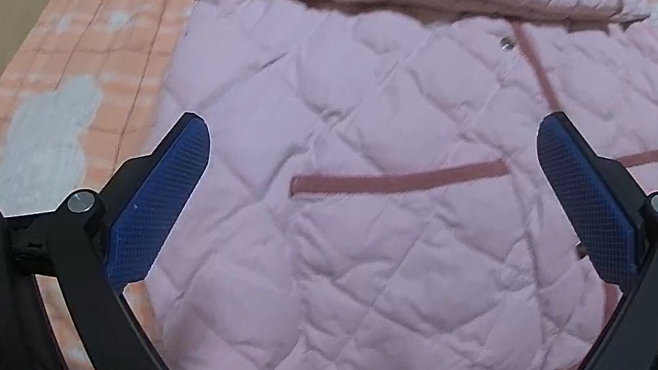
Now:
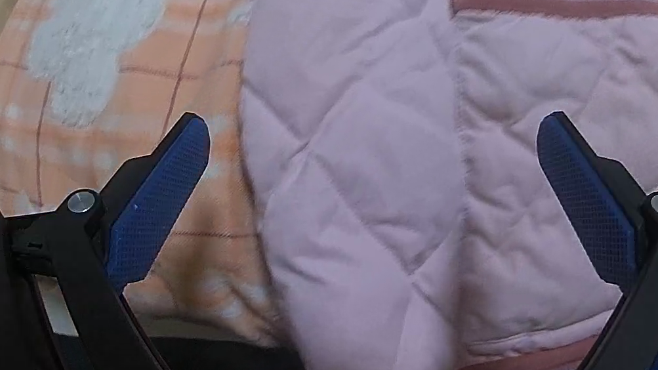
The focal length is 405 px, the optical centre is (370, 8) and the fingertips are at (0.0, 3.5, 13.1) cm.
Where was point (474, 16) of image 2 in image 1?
[308, 197]
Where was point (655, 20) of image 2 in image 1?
[484, 182]
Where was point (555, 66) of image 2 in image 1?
[372, 236]
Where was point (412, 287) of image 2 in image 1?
out of view
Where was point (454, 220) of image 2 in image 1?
[296, 341]
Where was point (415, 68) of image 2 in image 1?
[258, 243]
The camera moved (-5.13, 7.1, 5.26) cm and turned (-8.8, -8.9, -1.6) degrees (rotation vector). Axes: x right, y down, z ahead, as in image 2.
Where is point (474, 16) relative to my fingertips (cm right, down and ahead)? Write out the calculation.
Match in image 1: (308, 197)
Lens distortion: too large to triangulate
Estimated depth ≈ 17.9 cm
Right of the camera = (x − centre x) × depth ÷ focal length = (474 − 370) × 17.9 ÷ 405 = 4.6 cm
Down from the camera = (y − centre y) × depth ÷ focal length = (16 − 8) × 17.9 ÷ 405 = 0.4 cm
Offset = (right, down, depth) − fingertips = (4.6, 0.4, 17.9) − (0.0, 3.5, 13.1) = (4.6, -3.1, 4.8) cm
Between the fingers? no
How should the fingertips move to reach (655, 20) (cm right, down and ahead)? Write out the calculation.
Match in image 1: (484, 182)
Lens distortion: too large to triangulate
Estimated depth ≈ 18.4 cm
Right of the camera ≈ 15.8 cm
Down from the camera ≈ 0.7 cm
Offset = (right, down, depth) − fingertips = (15.8, 0.7, 18.4) − (0.0, 3.5, 13.1) = (15.8, -2.8, 5.3) cm
Between the fingers? no
